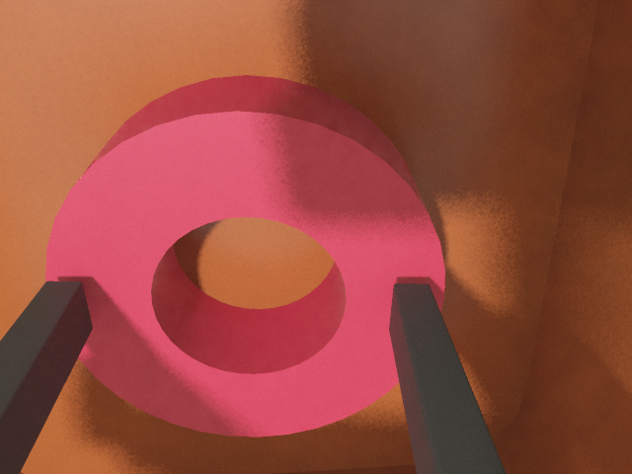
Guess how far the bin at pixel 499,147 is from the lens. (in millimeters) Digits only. 102
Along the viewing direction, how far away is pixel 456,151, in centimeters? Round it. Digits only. 10
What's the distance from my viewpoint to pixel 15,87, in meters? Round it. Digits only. 0.09
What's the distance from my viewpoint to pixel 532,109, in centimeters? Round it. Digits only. 10
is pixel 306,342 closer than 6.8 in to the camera yes
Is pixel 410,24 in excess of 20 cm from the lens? no
